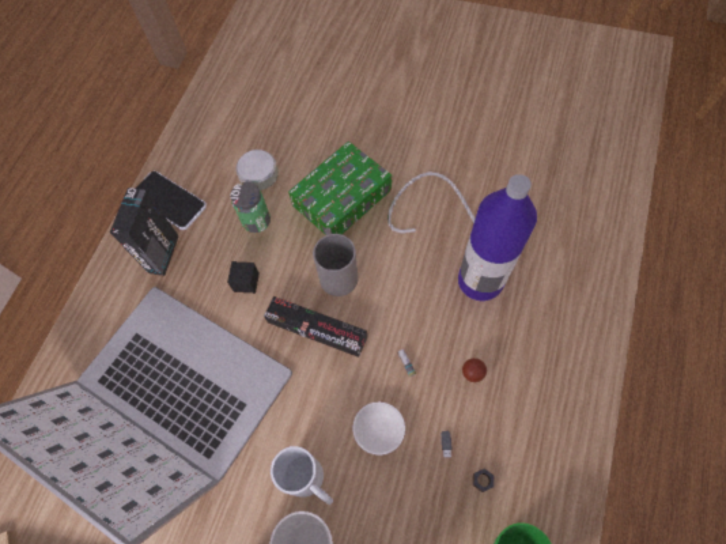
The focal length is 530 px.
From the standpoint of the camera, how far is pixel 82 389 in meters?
0.924

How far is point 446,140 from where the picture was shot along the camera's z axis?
3.816ft

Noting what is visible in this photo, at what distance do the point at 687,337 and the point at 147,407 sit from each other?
1496mm

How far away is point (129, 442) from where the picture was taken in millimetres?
849

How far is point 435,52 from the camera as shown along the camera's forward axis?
127.6 cm

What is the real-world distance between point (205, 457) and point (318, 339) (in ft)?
0.923

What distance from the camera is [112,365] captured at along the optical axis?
37.48 inches

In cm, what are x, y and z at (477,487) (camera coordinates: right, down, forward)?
(18.6, 35.1, 83.5)

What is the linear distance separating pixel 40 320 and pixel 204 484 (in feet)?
3.829

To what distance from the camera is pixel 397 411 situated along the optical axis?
0.883 meters

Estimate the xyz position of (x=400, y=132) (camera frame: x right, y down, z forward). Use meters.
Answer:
(0.081, -0.302, 1.178)

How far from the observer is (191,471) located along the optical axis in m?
0.848

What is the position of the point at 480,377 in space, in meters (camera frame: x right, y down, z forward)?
(0.201, 0.183, 0.898)

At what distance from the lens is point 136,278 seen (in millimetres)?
1044

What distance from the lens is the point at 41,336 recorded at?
1646mm
